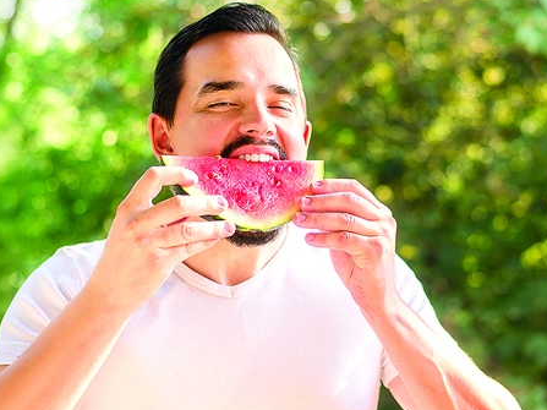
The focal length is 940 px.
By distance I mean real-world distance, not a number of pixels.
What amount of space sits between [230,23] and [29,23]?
363 inches

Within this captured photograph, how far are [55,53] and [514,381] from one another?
18.5 ft

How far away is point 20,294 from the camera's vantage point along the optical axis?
7.25ft

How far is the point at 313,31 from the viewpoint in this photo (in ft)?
18.3

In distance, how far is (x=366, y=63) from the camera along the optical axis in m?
6.09

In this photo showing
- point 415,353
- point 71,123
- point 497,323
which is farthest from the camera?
point 71,123

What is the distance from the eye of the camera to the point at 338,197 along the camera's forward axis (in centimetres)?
191

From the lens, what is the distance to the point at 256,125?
2200 millimetres

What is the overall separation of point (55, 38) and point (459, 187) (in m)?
5.88

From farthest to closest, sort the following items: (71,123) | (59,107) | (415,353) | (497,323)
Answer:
1. (59,107)
2. (71,123)
3. (497,323)
4. (415,353)

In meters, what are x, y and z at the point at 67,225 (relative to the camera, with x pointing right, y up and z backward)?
(-1.42, -0.14, -6.46)

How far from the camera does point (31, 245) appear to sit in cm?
814

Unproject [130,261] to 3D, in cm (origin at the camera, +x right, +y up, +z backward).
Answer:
(-28, -11, -185)

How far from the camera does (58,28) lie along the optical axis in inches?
415

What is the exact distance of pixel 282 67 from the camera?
230 cm

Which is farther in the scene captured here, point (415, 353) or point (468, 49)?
point (468, 49)

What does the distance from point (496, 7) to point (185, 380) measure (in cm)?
312

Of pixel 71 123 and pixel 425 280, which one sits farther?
pixel 71 123

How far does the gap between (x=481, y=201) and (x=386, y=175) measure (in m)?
0.63

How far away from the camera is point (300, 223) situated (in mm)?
1936

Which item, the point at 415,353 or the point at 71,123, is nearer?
the point at 415,353

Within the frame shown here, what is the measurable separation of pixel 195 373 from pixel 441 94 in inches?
179

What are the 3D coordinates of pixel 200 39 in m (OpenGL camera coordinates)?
(-0.18, 0.41, -2.34)
